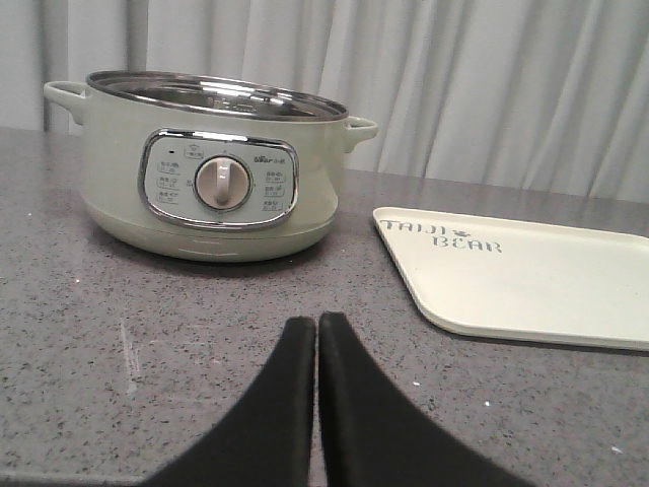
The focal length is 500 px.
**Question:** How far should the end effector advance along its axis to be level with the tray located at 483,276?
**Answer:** 319 millimeters more.

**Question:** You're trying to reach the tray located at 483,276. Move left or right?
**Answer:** I'd say right.

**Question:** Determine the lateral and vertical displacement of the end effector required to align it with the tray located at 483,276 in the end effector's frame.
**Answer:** The gripper should go 165 millimeters right and 151 millimeters down.

